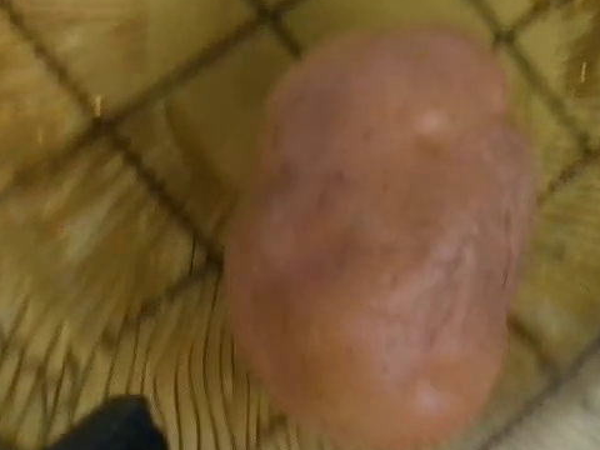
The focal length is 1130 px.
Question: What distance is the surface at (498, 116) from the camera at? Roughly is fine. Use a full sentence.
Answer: Seen from the camera, the surface at (498, 116) lies at a depth of 23 cm.

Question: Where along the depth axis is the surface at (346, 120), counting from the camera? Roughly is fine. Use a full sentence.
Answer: In this image, the depth of the surface at (346, 120) is roughly 23 cm.

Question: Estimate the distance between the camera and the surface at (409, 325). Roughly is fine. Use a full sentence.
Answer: Seen from the camera, the surface at (409, 325) lies at a depth of 22 cm.

